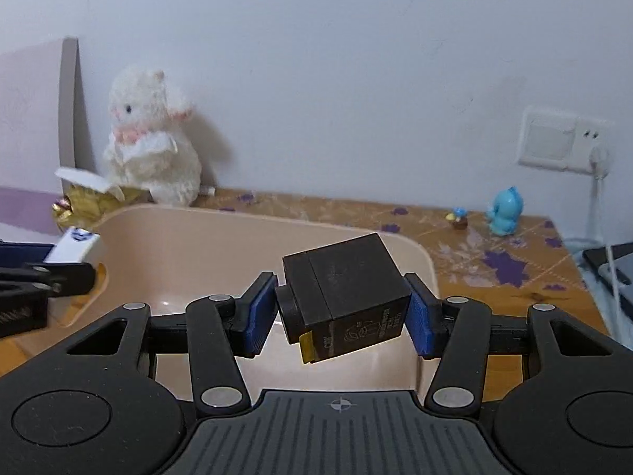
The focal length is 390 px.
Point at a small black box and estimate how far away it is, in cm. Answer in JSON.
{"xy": [343, 299], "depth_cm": 11.8}
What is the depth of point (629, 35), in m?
0.45
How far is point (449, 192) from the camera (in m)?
0.60
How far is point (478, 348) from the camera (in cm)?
7.4
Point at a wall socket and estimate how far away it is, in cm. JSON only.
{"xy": [557, 140], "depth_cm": 53.6}
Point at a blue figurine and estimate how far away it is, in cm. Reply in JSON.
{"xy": [507, 206], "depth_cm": 51.4}
